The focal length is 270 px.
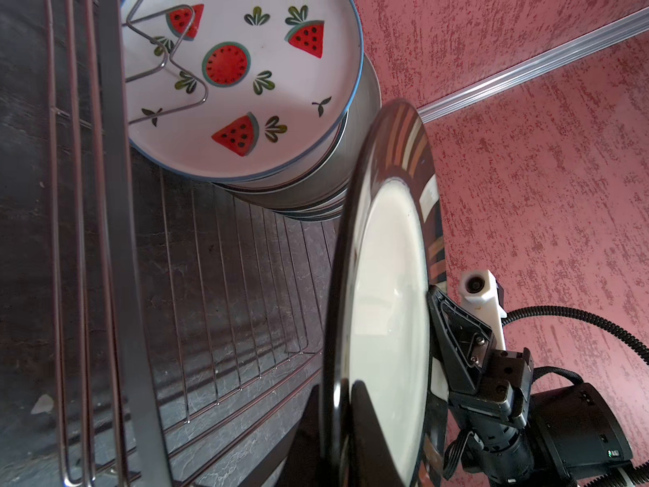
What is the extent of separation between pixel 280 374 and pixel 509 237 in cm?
62.6

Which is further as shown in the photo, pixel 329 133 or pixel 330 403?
pixel 329 133

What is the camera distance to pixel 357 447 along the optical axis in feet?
0.221

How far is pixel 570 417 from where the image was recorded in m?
0.229

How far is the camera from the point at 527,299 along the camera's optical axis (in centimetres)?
62.5

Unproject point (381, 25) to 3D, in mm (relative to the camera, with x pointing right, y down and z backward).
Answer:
(111, -394, -522)

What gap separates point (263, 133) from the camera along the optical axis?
0.726 feet

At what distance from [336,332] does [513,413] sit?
0.214m

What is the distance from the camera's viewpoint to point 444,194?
738mm

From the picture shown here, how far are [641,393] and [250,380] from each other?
2.550 feet

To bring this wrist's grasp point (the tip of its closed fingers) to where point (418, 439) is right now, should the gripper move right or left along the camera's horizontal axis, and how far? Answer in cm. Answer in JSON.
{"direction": "right", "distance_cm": 6.5}

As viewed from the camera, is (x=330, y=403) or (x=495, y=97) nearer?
(x=330, y=403)

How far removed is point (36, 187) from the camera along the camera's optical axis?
0.179m

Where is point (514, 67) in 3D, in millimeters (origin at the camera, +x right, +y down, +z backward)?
(500, -433, -690)

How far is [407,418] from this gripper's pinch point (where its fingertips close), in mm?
119

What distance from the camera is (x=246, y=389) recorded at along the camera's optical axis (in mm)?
297

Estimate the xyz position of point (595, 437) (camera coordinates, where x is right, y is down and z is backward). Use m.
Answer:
(0.226, 0.151, -0.216)

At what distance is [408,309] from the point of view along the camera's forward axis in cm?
19.4

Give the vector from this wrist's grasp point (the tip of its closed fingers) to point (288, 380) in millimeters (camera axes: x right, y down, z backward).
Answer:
(-51, 122, -277)

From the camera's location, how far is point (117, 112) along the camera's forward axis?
119 mm

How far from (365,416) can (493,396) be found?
18.2 cm

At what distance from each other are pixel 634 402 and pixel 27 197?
0.948 metres

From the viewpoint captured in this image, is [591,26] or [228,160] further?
[591,26]

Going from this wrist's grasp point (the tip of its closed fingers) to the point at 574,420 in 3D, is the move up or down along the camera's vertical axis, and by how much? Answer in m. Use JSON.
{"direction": "down", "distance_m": 0.093}

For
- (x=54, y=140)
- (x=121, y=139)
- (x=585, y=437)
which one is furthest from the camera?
(x=585, y=437)

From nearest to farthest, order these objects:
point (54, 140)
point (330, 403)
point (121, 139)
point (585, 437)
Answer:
point (330, 403) < point (121, 139) < point (54, 140) < point (585, 437)

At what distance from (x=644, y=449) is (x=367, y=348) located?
791mm
